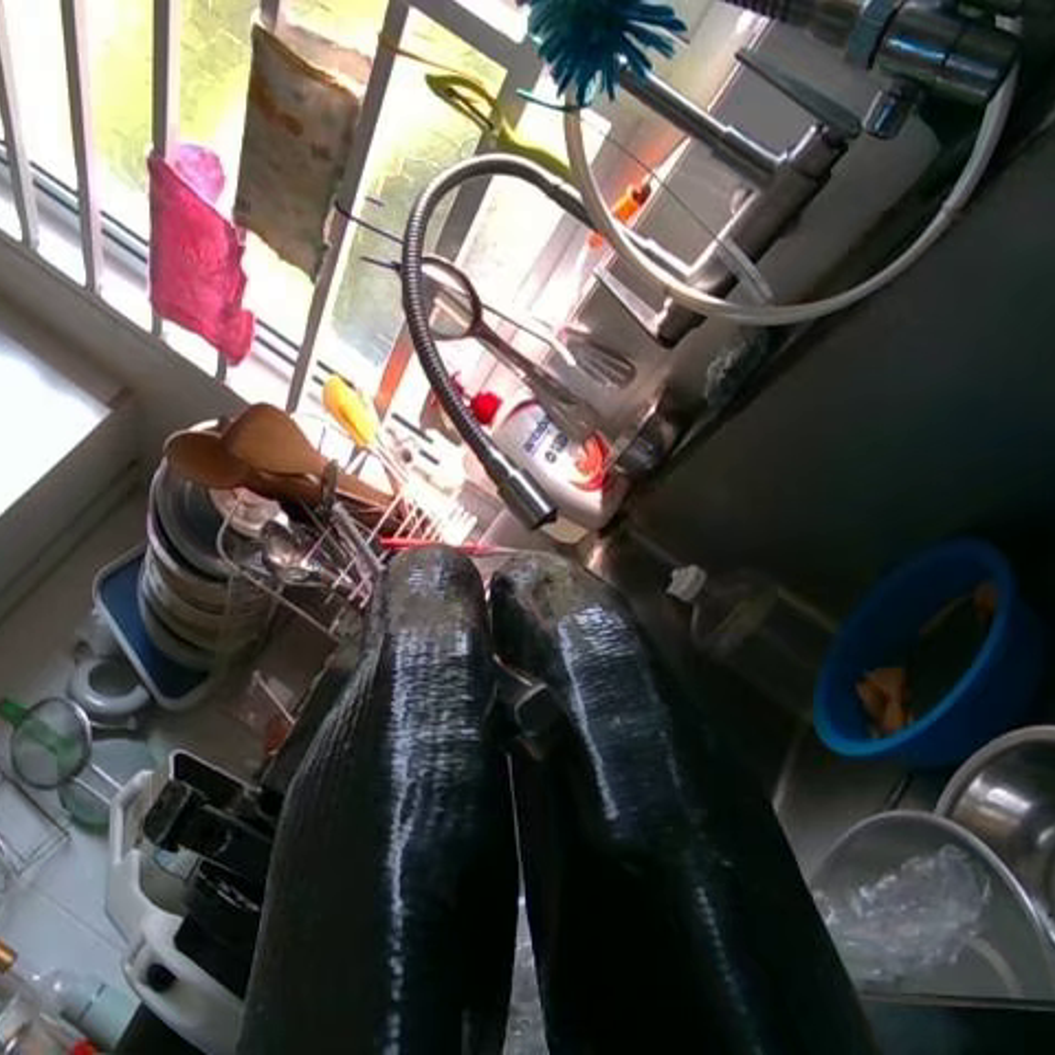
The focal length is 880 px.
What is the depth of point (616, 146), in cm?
55.2
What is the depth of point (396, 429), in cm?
94.4
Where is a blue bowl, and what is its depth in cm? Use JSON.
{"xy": [994, 691], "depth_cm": 48.8}
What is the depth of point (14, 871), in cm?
121.9
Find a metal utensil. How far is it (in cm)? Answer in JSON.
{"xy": [1045, 792], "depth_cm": 41.6}
